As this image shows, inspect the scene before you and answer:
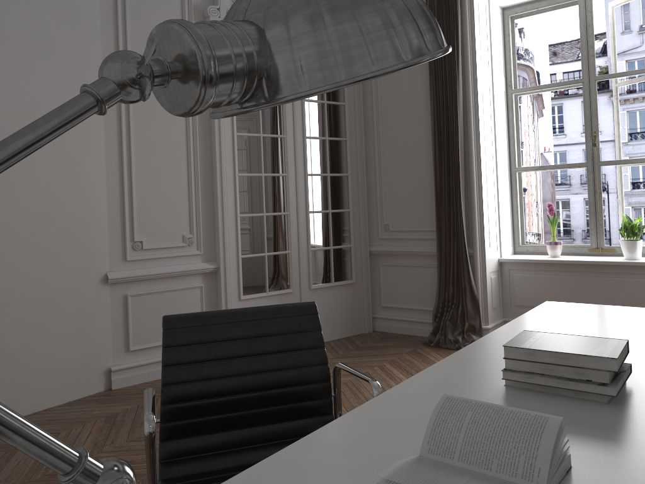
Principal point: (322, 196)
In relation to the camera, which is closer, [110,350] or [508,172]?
[110,350]

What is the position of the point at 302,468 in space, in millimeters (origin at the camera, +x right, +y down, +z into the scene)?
(-36, 493, 1011)

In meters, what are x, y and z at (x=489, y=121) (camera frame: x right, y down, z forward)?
(1.47, -0.66, 4.91)

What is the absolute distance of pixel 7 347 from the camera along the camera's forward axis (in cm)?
339

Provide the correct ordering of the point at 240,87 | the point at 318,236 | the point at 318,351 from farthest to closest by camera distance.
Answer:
1. the point at 318,236
2. the point at 318,351
3. the point at 240,87

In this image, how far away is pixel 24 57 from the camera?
3.54 meters

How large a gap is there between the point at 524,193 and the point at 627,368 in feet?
22.4

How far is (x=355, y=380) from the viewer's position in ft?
12.7

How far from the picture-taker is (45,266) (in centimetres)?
359

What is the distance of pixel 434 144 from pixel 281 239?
157cm

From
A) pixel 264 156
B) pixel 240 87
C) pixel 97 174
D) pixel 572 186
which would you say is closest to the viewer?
pixel 240 87

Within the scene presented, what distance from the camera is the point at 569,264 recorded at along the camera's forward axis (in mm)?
4645

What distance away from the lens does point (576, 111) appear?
7.54 metres

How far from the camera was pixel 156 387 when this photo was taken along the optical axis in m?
3.90

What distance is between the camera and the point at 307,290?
4.90 metres

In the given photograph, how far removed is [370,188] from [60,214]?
2807 mm

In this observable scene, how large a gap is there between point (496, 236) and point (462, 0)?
2.07 m

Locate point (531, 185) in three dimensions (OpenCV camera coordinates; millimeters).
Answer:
(2924, -156, 7796)

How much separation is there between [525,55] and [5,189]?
22.3ft

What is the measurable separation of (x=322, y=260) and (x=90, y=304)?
200cm

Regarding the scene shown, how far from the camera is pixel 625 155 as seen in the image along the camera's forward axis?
7.23 metres

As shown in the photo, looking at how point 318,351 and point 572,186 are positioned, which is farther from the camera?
point 572,186

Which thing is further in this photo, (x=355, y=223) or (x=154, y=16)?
(x=355, y=223)
